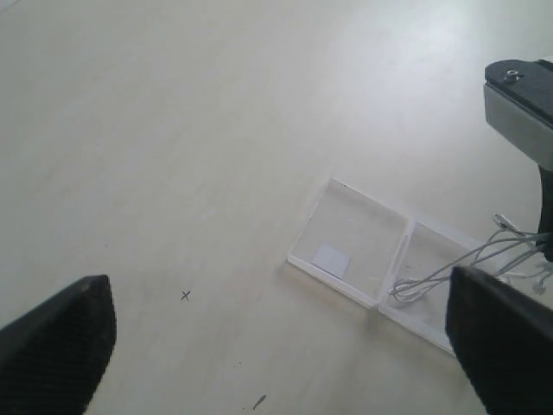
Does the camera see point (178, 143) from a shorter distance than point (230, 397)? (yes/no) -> No
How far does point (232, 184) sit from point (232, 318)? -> 134 millimeters
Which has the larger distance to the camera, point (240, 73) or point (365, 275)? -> Point (240, 73)
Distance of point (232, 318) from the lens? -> 370 millimeters
